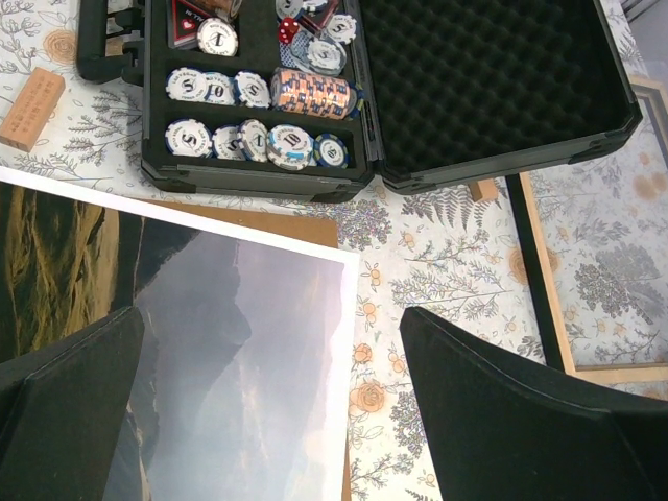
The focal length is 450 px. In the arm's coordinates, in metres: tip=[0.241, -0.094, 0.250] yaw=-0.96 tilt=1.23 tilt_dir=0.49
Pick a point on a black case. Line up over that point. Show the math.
Black case: at (492, 78)
Spot straight below the gripper: (187, 369)
Gap right in the image ≈ 0.248 m
Gap up in the image ≈ 0.260 m
Image right, in the arm's axes = (cos(yaw), sin(yaw)) = (cos(-0.96), sin(-0.96)) = (0.574, -0.819)
Image up, in the arm's axes = (-sin(yaw), cos(yaw)) = (0.819, 0.574)
Move = gap right · image right + gap up · image up = 0.248 · (0.574, -0.819) + 0.260 · (0.819, 0.574) = (0.355, -0.054) m
Target = tip + move = (0.241, -0.094) + (0.355, -0.054) = (0.596, -0.148) m
Length of the move = √(0.355² + (-0.054)²) = 0.359 m
Lined up before the move (within 0.02 m)? 0.359 ≥ 0.02, so no
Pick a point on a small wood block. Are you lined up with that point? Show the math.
Small wood block: at (482, 195)
Spot straight below the gripper: (187, 369)
Gap right in the image ≈ 0.320 m
Gap up in the image ≈ 0.201 m
Image right, in the arm's axes = (cos(yaw), sin(yaw)) = (cos(-0.96), sin(-0.96)) = (0.574, -0.819)
Image up, in the arm's axes = (-sin(yaw), cos(yaw)) = (0.819, 0.574)
Move = gap right · image right + gap up · image up = 0.320 · (0.574, -0.819) + 0.201 · (0.819, 0.574) = (0.348, -0.147) m
Target = tip + move = (0.241, -0.094) + (0.348, -0.147) = (0.589, -0.241) m
Length of the move = √(0.348² + (-0.147)²) = 0.378 m
Lined up (within 0.02 m)? 0.378 ≥ 0.02, so no
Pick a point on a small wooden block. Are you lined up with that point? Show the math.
Small wooden block: at (30, 110)
Spot straight below the gripper: (187, 369)
Gap right in the image ≈ -0.146 m
Gap up in the image ≈ 0.208 m
Image right, in the arm's axes = (cos(yaw), sin(yaw)) = (cos(-0.96), sin(-0.96)) = (0.574, -0.819)
Image up, in the arm's axes = (-sin(yaw), cos(yaw)) = (0.819, 0.574)
Move = gap right · image right + gap up · image up = -0.146 · (0.574, -0.819) + 0.208 · (0.819, 0.574) = (0.087, 0.239) m
Target = tip + move = (0.241, -0.094) + (0.087, 0.239) = (0.328, 0.145) m
Length of the move = √(0.087² + 0.239²) = 0.254 m
Lined up (within 0.02 m)? 0.254 ≥ 0.02, so no
